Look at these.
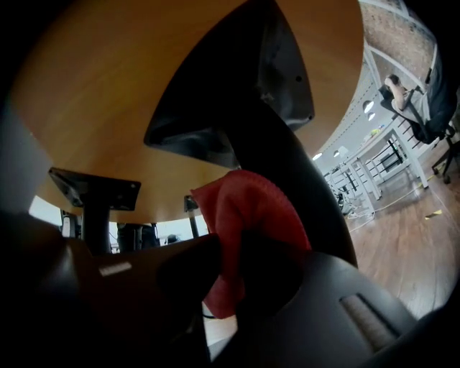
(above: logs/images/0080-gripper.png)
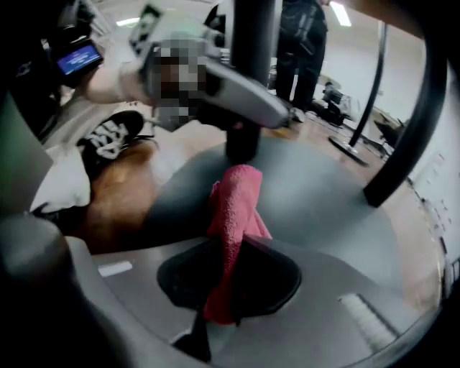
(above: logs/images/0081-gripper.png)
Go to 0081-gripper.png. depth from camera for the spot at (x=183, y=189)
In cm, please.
16.1 cm

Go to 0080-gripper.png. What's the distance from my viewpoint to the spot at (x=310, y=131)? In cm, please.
22.0 cm

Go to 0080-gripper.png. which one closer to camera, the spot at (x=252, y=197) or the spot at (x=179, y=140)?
The spot at (x=252, y=197)

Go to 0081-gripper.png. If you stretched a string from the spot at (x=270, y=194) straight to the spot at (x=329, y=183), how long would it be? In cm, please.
16.9 cm

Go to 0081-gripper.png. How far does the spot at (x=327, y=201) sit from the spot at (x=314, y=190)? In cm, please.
3.3 cm

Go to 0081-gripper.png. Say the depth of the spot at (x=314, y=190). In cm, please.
18.2 cm

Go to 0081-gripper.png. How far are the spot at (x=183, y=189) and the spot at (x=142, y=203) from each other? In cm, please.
6.9 cm

